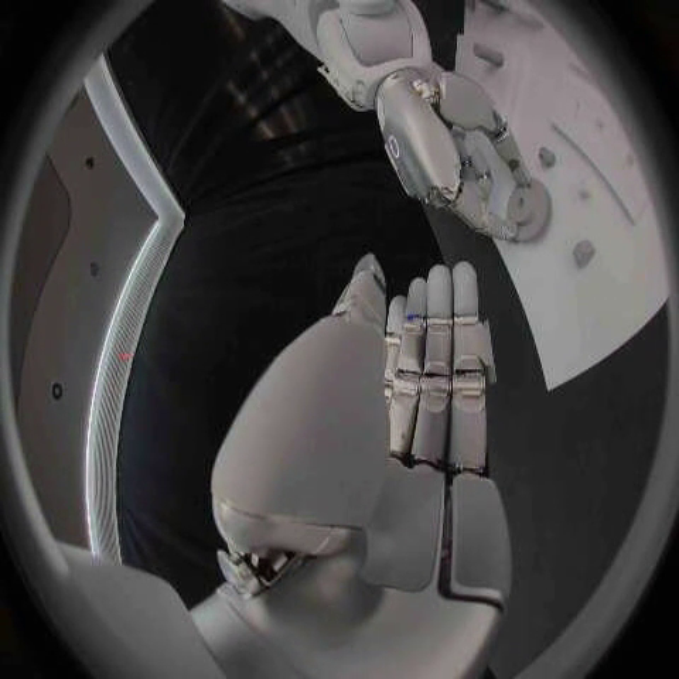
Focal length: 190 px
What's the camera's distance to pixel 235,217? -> 114.1 cm.
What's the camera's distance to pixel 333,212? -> 102.9 cm.
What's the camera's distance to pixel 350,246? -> 91.8 cm.
